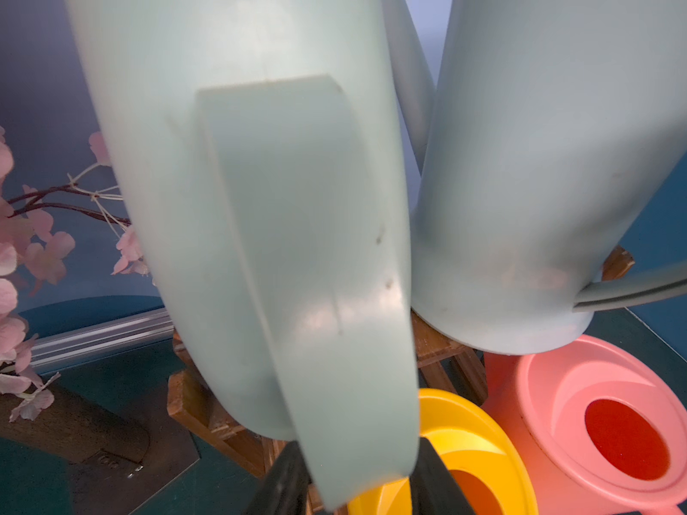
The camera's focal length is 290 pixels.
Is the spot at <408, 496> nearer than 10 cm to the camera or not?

Nope

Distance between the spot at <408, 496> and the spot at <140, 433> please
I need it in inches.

Just about 16.0 in.

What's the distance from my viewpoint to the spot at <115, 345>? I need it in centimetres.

Its depth is about 44.2 cm.

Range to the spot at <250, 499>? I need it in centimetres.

Looks like 34.8 cm.

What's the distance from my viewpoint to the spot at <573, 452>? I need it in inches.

Approximately 5.6 in.

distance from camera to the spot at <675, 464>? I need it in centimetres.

The spot at <675, 464> sits about 13.5 cm away.

